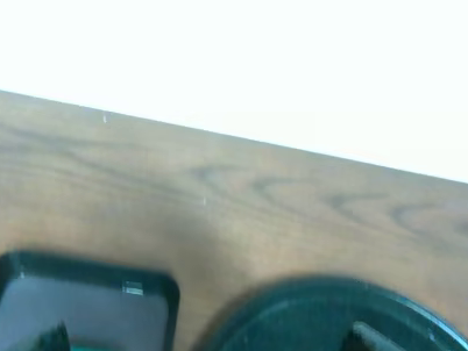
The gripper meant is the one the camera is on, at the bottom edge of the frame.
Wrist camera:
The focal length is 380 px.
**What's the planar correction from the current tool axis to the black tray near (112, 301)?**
9.9 centimetres left and 18.9 centimetres down

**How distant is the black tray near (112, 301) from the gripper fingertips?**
~32.3 centimetres

